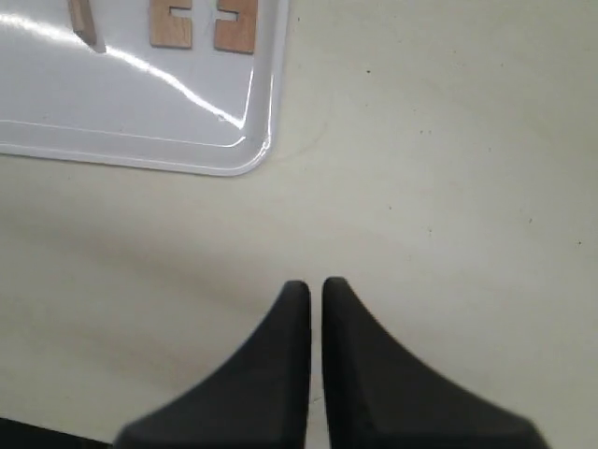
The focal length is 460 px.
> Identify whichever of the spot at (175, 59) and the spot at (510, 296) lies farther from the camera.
The spot at (510, 296)
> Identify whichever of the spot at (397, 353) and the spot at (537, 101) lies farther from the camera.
The spot at (537, 101)
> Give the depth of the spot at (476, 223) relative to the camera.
Around 13.7 in
